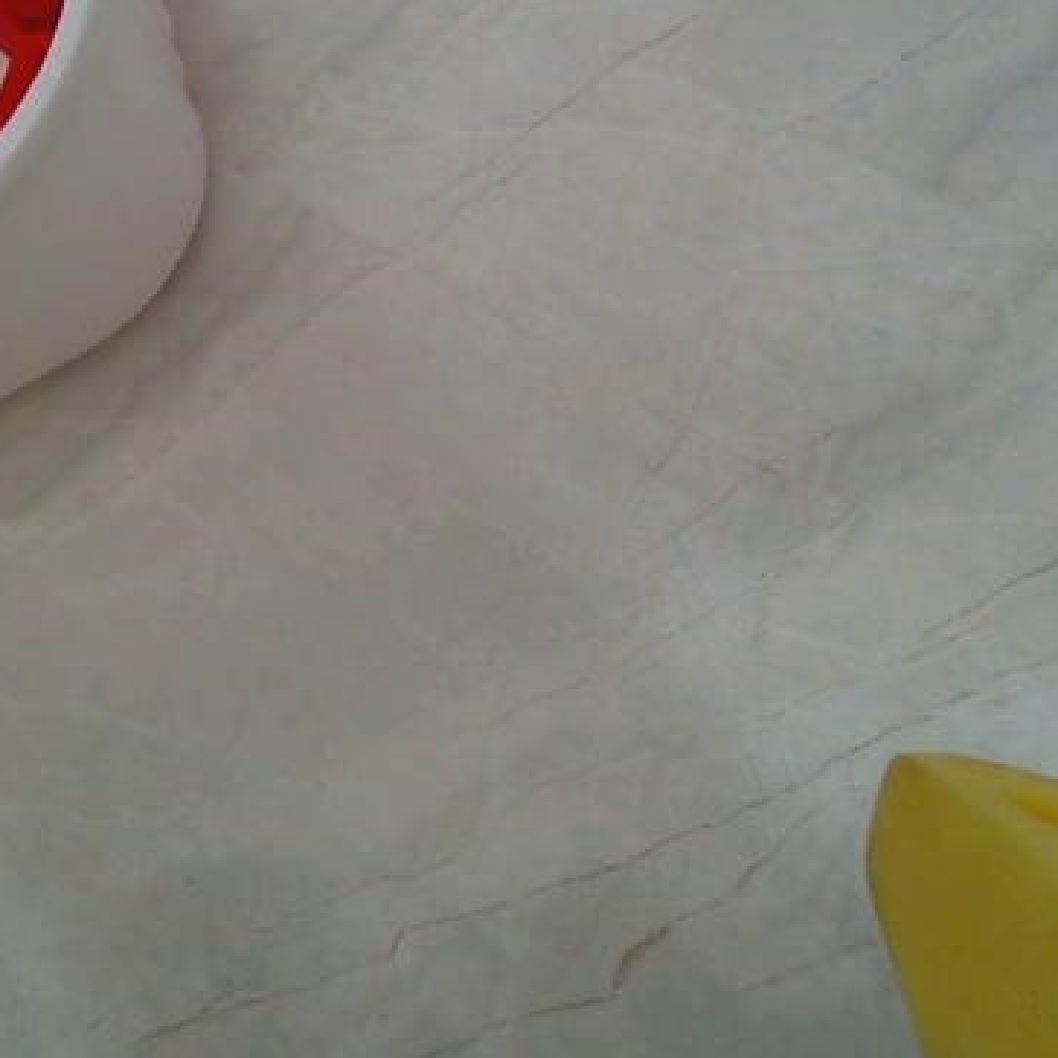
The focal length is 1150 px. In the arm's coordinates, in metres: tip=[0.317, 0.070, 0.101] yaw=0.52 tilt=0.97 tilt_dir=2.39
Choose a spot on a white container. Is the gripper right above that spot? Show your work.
White container: pixel (85, 181)
Going straight down, the gripper lands at: (633, 870)
Error right in the image ≈ -0.076 m
Error up in the image ≈ 0.114 m
Image right, in the arm's axes = (cos(yaw), sin(yaw)) = (cos(0.52), sin(0.52)) = (0.868, 0.497)
Image up, in the arm's axes = (-sin(yaw), cos(yaw)) = (-0.497, 0.868)
Move = error right × image right + error up × image up = -0.076 × (0.868, 0.497) + 0.114 × (-0.497, 0.868) = (-0.123, 0.061) m
New position = tip + move = (0.317, 0.070) + (-0.123, 0.061) = (0.194, 0.131) m
Length of the move = √((-0.123)² + 0.061²) = 0.137 m
Lined up (within 0.02 m)? 0.137 ≥ 0.02, so no
